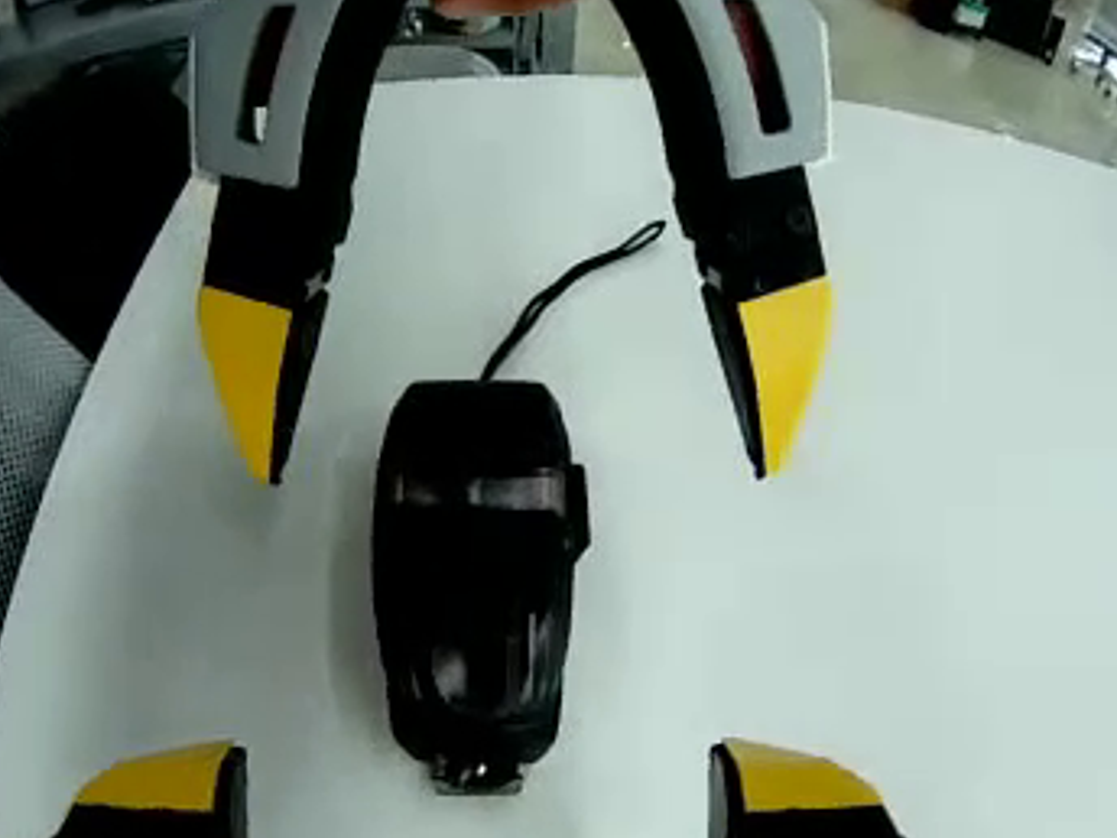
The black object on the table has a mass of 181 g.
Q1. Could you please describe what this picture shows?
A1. A black handheld device with a thin wrist loop and a metal tip lies on a white table, with black, grey and yellow gripper fingers reaching in from the top and yellow and black tips showing at the bottom.

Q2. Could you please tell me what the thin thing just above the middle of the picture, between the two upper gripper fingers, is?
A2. A thin black cord loop

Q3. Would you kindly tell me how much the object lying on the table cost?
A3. I'm sorry, but the price can't be told from the photo.

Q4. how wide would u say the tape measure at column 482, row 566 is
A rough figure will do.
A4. approximately 5 centimetres

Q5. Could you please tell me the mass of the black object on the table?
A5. 181 g

